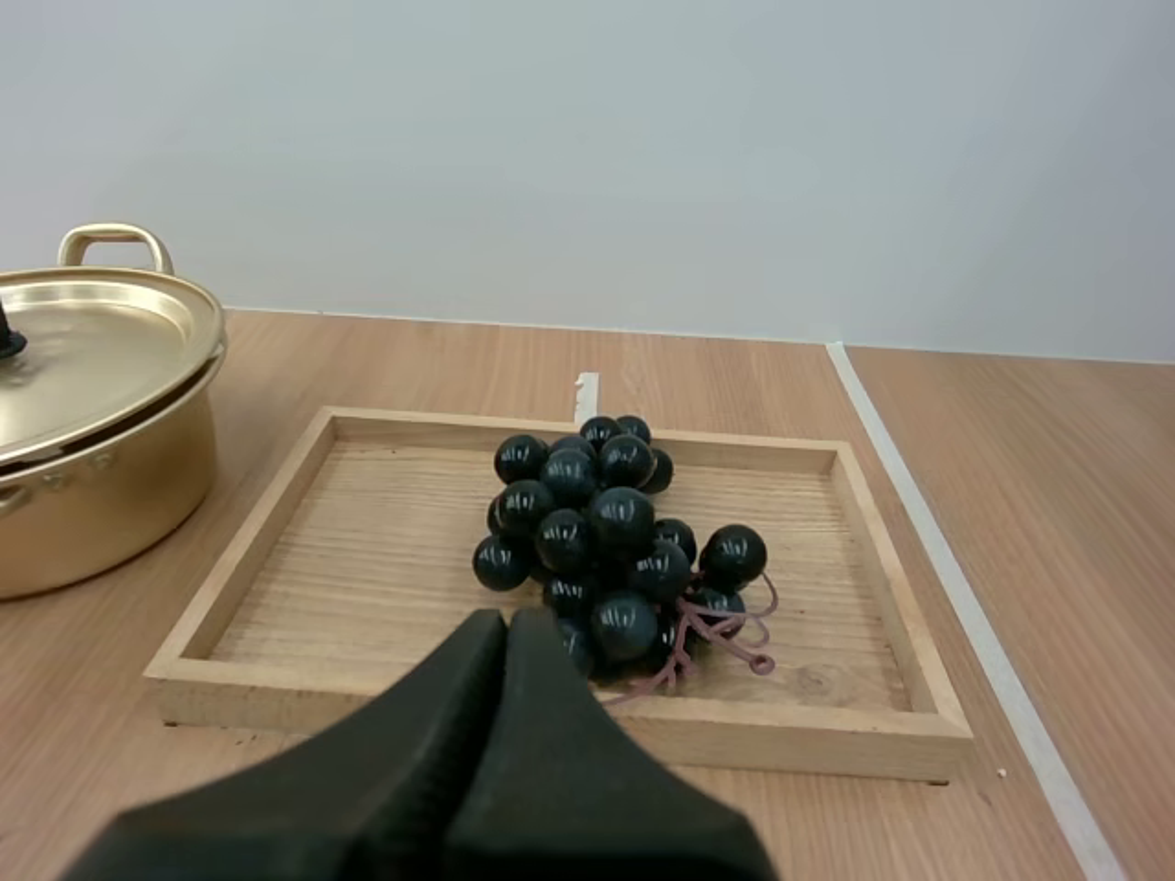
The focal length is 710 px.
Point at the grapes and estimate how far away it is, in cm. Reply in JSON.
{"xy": [606, 533], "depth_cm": 22.6}
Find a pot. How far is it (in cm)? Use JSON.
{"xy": [92, 423], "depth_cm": 24.3}
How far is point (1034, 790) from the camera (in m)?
0.231
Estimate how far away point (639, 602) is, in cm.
22.3
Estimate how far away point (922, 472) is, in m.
0.372
